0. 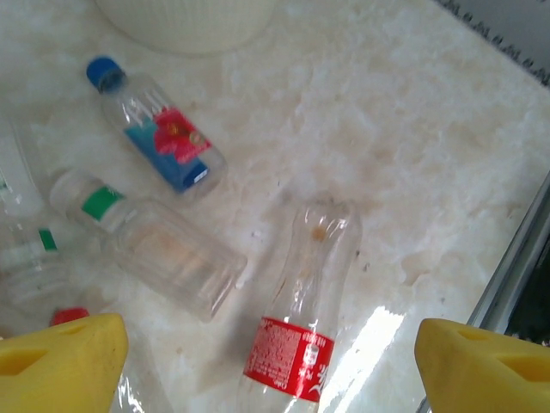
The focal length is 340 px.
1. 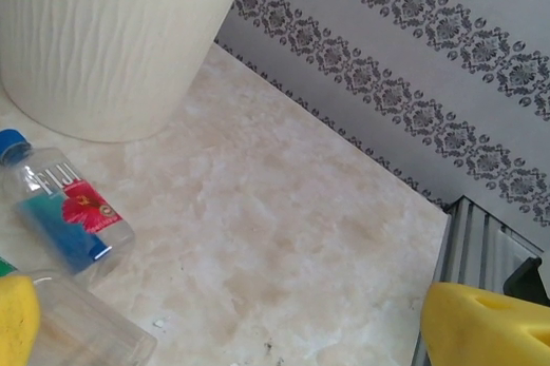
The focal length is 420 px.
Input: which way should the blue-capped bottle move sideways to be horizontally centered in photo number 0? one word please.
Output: right
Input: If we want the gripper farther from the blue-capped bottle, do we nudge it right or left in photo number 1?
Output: right
